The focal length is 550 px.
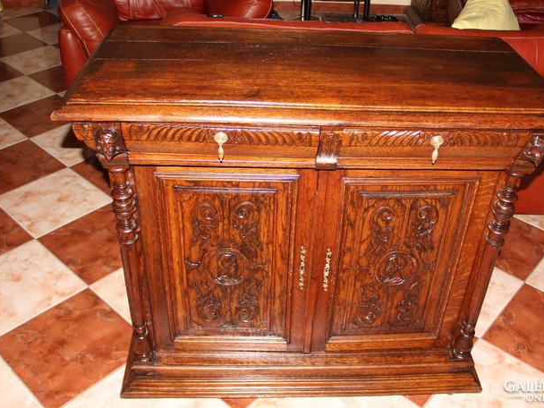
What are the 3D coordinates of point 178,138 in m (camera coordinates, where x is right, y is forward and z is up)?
(-0.23, 1.32, 0.16)

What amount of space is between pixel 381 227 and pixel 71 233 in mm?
1539

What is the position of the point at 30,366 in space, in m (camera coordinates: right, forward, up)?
(-0.82, 1.88, -0.56)

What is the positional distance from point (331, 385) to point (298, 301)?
35 cm

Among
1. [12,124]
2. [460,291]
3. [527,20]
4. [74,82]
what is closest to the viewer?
[74,82]

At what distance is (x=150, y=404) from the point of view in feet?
5.79

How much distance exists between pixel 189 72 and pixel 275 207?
42 centimetres

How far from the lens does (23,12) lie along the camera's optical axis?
4.86 meters

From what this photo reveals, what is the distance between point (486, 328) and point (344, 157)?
1.10m

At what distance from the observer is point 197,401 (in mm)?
1778

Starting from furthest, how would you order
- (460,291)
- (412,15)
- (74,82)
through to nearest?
(412,15) > (460,291) > (74,82)

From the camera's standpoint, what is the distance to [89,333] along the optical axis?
201 centimetres

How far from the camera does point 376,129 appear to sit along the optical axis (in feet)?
4.31

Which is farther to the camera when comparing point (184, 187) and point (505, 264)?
point (505, 264)

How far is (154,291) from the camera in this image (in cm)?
163

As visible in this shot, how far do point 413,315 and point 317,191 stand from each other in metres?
0.58

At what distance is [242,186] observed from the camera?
1.43 m

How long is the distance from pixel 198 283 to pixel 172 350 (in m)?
0.29

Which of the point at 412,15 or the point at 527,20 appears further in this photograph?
the point at 412,15

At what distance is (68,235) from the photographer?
246 cm

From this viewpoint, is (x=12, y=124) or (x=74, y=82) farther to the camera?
(x=12, y=124)

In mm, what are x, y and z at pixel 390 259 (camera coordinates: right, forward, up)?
(345, 1582, -163)

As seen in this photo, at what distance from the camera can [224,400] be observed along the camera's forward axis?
179cm
